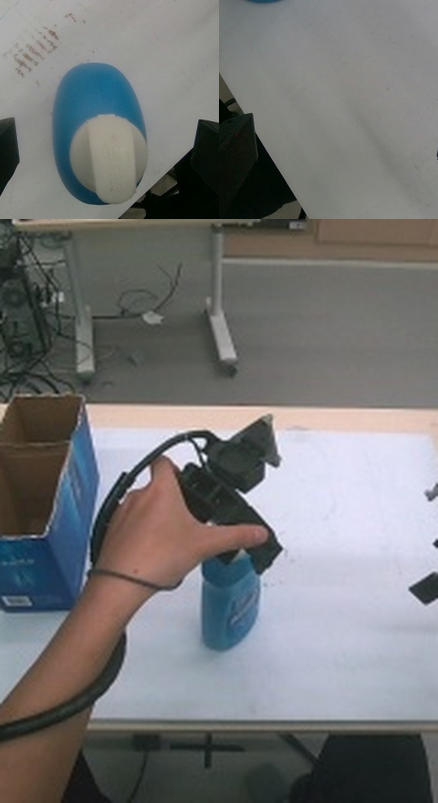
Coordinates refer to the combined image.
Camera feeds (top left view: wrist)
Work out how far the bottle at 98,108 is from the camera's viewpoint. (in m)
It's 0.095 m away.
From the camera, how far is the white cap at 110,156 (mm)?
Maybe 76 mm.
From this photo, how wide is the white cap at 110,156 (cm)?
Around 3.1 cm across.
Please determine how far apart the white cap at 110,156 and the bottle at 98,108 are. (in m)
Looks like 0.027 m.
